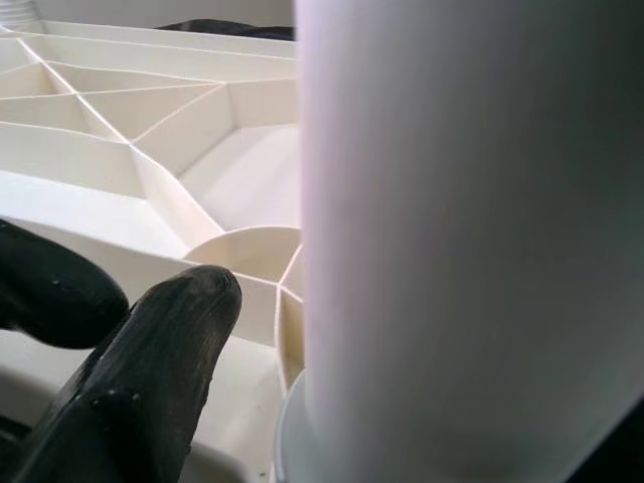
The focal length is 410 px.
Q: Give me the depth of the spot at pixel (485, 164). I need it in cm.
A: 4 centimetres
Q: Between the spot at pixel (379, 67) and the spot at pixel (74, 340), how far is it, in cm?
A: 8 centimetres
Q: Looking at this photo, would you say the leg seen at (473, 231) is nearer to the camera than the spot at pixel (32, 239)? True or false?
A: true
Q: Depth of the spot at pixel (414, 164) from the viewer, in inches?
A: 2 inches
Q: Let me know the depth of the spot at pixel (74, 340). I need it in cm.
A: 9 centimetres
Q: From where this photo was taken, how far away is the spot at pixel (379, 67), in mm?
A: 49 millimetres
